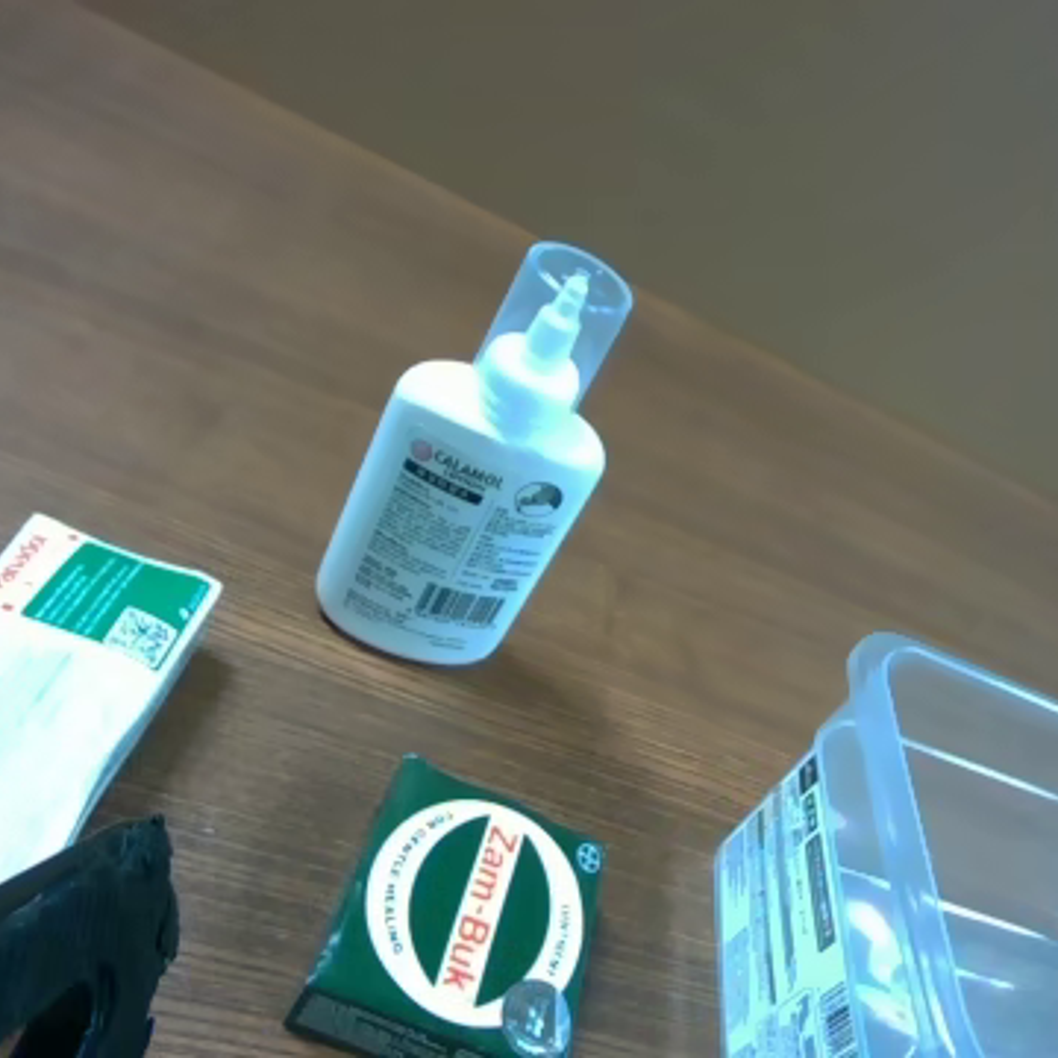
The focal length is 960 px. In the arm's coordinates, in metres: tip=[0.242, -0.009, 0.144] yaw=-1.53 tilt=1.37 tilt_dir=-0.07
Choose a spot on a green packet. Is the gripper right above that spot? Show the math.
Green packet: at (471, 897)
Going straight down, the gripper lands: below the picture
Error right in the picture ≈ 0.024 m
Error up in the picture ≈ 0.072 m
Picture right, in the arm's axes = (cos(yaw), sin(yaw)) = (cos(-1.53), sin(-1.53)) = (0.041, -0.999)
Picture up, in the arm's axes = (-sin(yaw), cos(yaw)) = (0.999, 0.041)
Move = error right * picture right + error up * picture up = 0.024 * (0.041, -0.999) + 0.072 * (0.999, 0.041) = (0.073, -0.021) m
Target = tip + move = (0.242, -0.009) + (0.073, -0.021) = (0.315, -0.030) m
Length of the move = sqrt(0.073^2 + (-0.021)^2) = 0.076 m
Lined up (within 0.02 m)? 0.076 >= 0.02, so no
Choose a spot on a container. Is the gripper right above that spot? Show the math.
Container: at (974, 783)
Going straight down, the gripper lands: below the picture
Error right in the picture ≈ 0.163 m
Error up in the picture ≈ 0.125 m
Picture right, in the arm's axes = (cos(yaw), sin(yaw)) = (cos(-1.53), sin(-1.53)) = (0.041, -0.999)
Picture up, in the arm's axes = (-sin(yaw), cos(yaw)) = (0.999, 0.041)
Move = error right * picture right + error up * picture up = 0.163 * (0.041, -0.999) + 0.125 * (0.999, 0.041) = (0.132, -0.158) m
Target = tip + move = (0.242, -0.009) + (0.132, -0.158) = (0.374, -0.167) m
Length of the move = sqrt(0.132^2 + (-0.158)^2) = 0.206 m
Lined up (within 0.02 m)? 0.206 >= 0.02, so no
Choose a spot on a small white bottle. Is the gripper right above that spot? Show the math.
Small white bottle: at (483, 465)
Going straight down, the gripper lands: below the picture
Error right in the picture ≈ -0.009 m
Error up in the picture ≈ 0.159 m
Picture right, in the arm's axes = (cos(yaw), sin(yaw)) = (cos(-1.53), sin(-1.53)) = (0.041, -0.999)
Picture up, in the arm's axes = (-sin(yaw), cos(yaw)) = (0.999, 0.041)
Move = error right * picture right + error up * picture up = -0.009 * (0.041, -0.999) + 0.159 * (0.999, 0.041) = (0.158, 0.016) m
Target = tip + move = (0.242, -0.009) + (0.158, 0.016) = (0.400, 0.007) m
Length of the move = sqrt(0.158^2 + 0.016^2) = 0.159 m
Lined up (within 0.02 m)? 0.159 >= 0.02, so no
